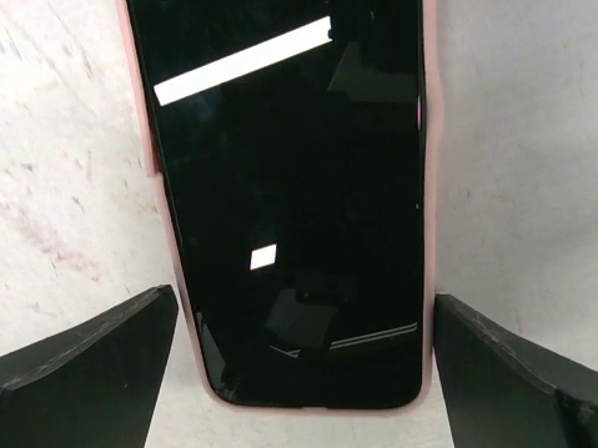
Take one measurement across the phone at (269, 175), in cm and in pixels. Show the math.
Real size ≈ 7.7 cm
Edge pixels: (155, 175), (431, 175)
Size in the image = 431 - 155 = 276 px
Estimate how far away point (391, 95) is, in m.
0.122
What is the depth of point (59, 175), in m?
0.150
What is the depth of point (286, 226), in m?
0.138
